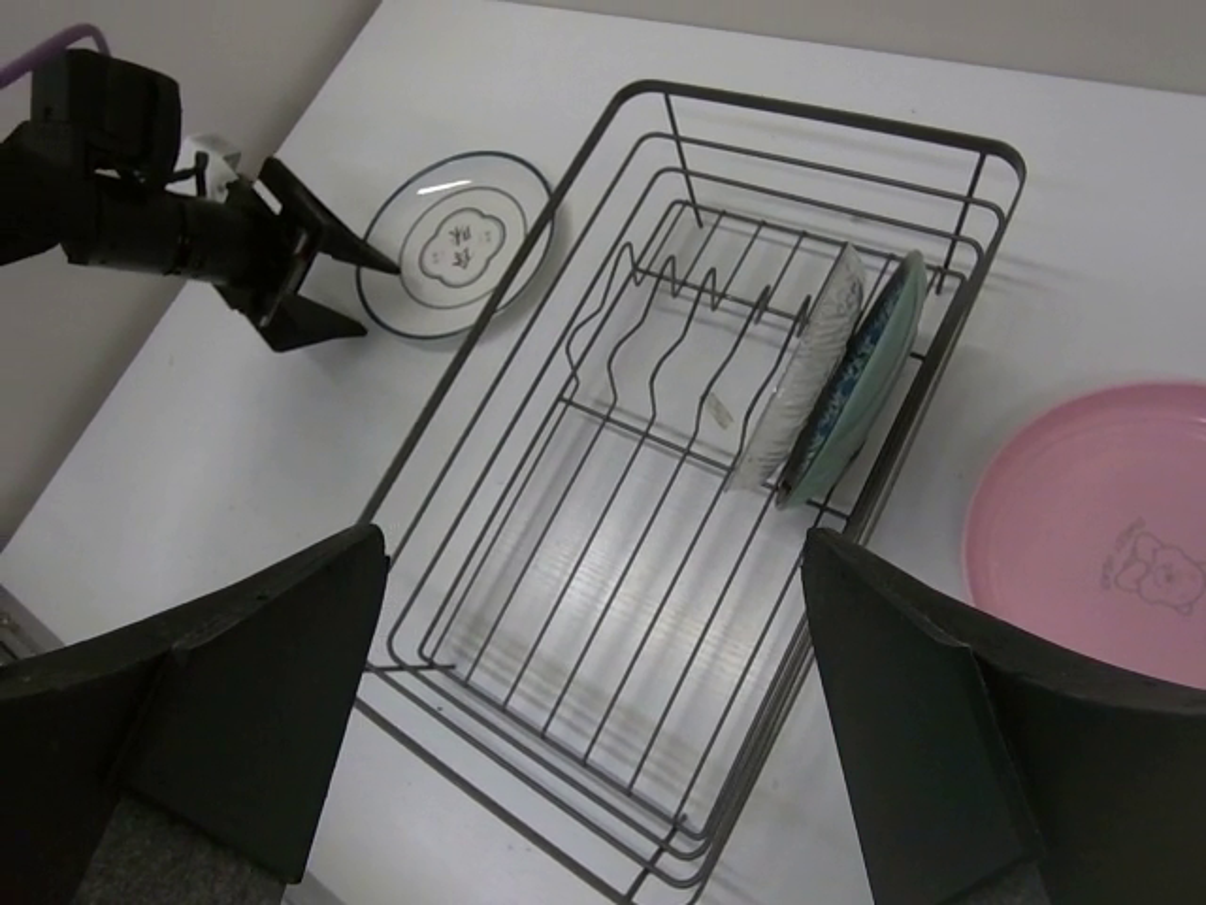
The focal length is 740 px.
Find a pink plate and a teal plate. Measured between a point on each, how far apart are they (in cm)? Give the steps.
Pink plate: pixel (1086, 523), depth ≈ 39.5 cm
Teal plate: pixel (852, 400), depth ≈ 32.9 cm
Gap across the image ≈ 16.0 cm
Depth gap = 39.5 - 32.9 = 6.6 cm
Total distance = √(gap across the image² + depth gap²) = √(16.0² + 6.6²) = 17.3 cm
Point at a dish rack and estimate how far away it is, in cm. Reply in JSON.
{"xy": [592, 651], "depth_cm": 45.6}
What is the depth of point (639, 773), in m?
0.421
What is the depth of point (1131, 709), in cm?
5.9
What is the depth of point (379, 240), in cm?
64.5
